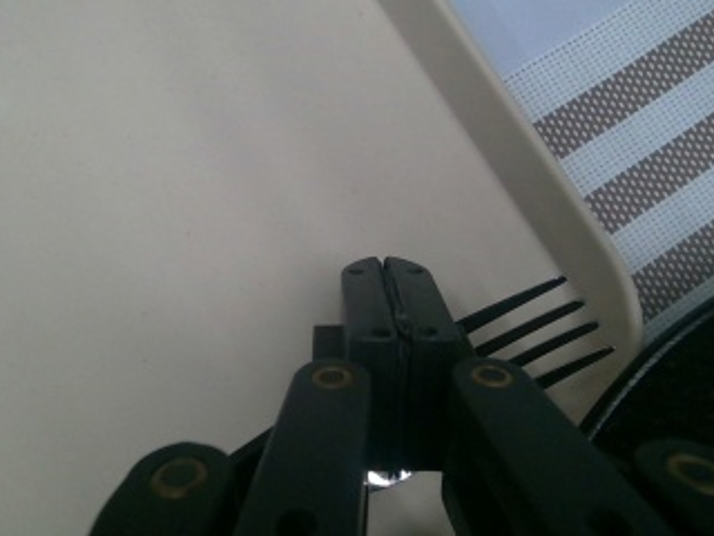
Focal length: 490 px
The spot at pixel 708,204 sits 12.8 cm from the camera.
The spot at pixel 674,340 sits 10.0 cm from the camera.
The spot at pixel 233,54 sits 11.7 cm from the camera.
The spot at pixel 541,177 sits 11.1 cm from the camera.
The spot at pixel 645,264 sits 12.4 cm from the camera.
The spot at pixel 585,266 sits 11.1 cm from the camera.
